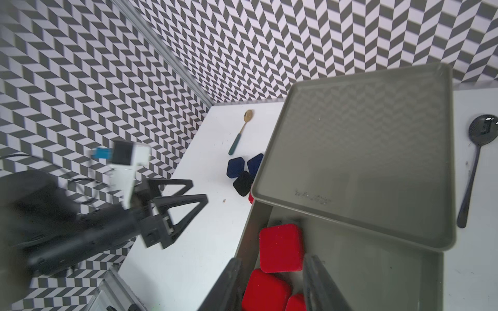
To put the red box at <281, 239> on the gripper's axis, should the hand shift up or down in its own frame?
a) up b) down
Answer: b
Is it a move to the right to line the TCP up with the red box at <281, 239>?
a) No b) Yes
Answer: b
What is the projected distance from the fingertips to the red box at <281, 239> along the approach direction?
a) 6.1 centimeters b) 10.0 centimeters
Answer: b
